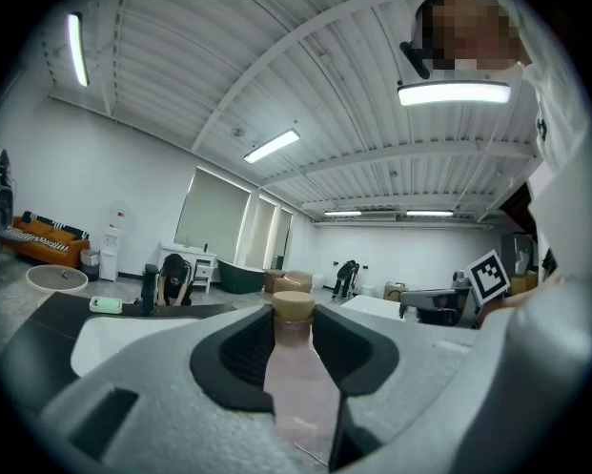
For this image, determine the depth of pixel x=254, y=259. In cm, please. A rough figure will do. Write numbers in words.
Four hundred nine centimetres
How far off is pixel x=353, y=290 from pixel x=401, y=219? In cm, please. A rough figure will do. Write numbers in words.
Two hundred eighty centimetres
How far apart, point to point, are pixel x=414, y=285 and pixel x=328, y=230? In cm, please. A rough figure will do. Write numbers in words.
Three hundred fifty-six centimetres
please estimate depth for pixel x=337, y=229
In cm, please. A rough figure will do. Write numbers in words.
Five hundred thirty-nine centimetres
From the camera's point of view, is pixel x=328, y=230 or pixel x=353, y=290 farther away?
Pixel x=328, y=230
